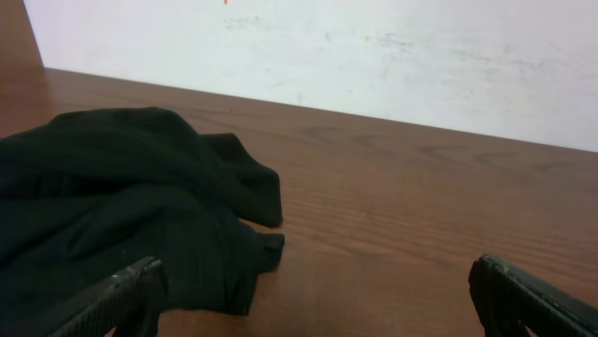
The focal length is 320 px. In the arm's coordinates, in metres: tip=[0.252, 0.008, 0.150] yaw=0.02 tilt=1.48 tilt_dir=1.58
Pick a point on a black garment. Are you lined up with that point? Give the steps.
Black garment: pixel (126, 188)
Spot straight below the gripper: below the image
Error right in the image: about -0.155 m
Error up in the image: about 0.164 m
Image right, in the arm's axes = (cos(yaw), sin(yaw)) = (cos(0.02), sin(0.02)) = (1.000, 0.020)
Image up, in the arm's axes = (-sin(yaw), cos(yaw)) = (-0.020, 1.000)
Move = error right * image right + error up * image up = -0.155 * (1.000, 0.020) + 0.164 * (-0.020, 1.000) = (-0.158, 0.161) m
Goal = tip + move = (0.252, 0.008) + (-0.158, 0.161) = (0.094, 0.169) m
Length of the move = sqrt((-0.158)^2 + 0.161^2) = 0.226 m
Lined up (within 0.02 m)? 0.226 >= 0.02, so no
